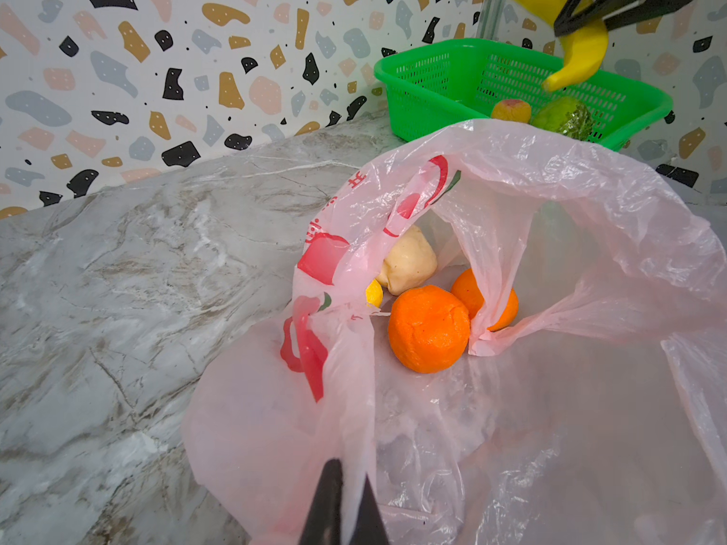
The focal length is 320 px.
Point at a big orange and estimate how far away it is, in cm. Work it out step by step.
Position in the image: (428, 321)
Endpoints: (388, 329), (469, 329)
Apparent size = 469 - 388 = 81 px
Actual size ~ 6.8 cm
Depth = focal length * actual size / apparent size = 320 * 6.8 / 81 = 26.9 cm
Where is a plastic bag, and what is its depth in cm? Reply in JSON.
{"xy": [514, 463], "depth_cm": 24.7}
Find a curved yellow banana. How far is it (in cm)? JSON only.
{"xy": [584, 44], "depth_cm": 30.8}
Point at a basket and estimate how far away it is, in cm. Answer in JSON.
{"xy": [447, 80], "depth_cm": 62.0}
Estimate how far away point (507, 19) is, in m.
0.661
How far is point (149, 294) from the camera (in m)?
0.359
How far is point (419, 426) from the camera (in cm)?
26.6
